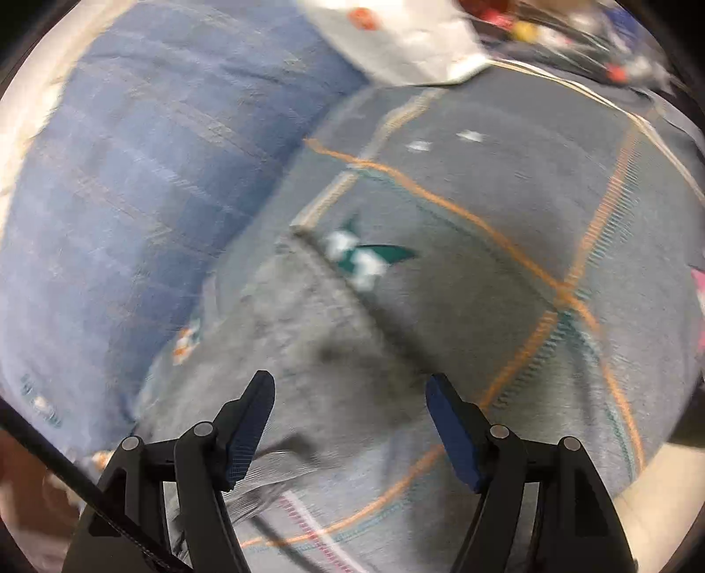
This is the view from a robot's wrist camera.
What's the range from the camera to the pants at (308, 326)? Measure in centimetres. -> approx. 20.3cm
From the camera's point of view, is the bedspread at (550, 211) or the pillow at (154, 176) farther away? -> the pillow
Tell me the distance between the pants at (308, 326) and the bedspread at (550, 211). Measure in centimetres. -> approx. 19.2cm
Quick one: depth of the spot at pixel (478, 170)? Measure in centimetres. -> approx. 17.2cm
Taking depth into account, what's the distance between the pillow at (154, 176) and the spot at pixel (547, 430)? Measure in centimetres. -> approx. 46.9cm
